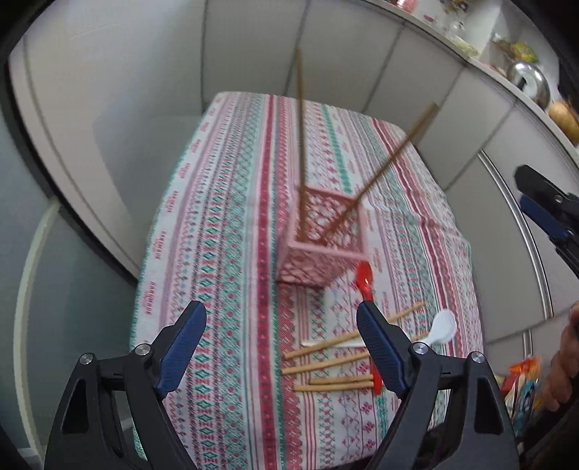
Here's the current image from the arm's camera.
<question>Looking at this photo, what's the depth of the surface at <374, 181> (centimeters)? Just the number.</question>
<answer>20.4</answer>
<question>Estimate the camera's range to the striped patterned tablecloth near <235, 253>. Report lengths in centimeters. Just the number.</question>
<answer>28.1</answer>
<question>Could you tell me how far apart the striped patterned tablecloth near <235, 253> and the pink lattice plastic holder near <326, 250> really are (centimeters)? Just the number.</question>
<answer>13.4</answer>
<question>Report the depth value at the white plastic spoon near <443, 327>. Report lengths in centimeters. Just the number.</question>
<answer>27.8</answer>
